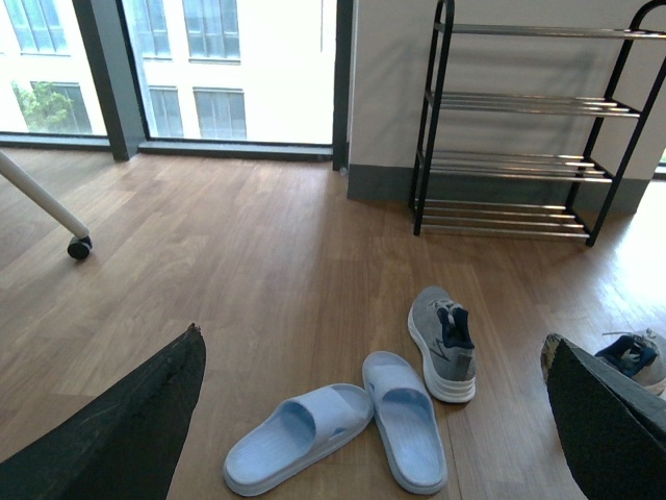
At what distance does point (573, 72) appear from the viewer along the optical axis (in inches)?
42.26

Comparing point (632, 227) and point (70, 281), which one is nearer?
point (70, 281)

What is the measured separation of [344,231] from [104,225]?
693mm

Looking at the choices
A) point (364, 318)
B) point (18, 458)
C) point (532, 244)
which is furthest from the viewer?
point (532, 244)

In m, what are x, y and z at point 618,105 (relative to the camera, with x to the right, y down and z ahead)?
(0.743, -0.388, 1.070)

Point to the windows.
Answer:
(229, 63)

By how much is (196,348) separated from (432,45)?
1.16 meters

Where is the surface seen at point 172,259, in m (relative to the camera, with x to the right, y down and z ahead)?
(-0.399, 0.012, 1.027)

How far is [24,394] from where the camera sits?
66.7cm

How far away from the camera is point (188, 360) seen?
0.09 m

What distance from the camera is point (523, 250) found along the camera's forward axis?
106.2cm

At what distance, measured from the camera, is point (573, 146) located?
3.961ft

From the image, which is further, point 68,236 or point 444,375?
point 68,236

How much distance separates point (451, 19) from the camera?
86.4 centimetres

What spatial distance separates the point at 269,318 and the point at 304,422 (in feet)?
0.89

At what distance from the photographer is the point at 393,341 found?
789 mm

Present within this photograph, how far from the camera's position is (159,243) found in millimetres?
1101

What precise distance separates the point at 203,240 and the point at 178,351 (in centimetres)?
108.0
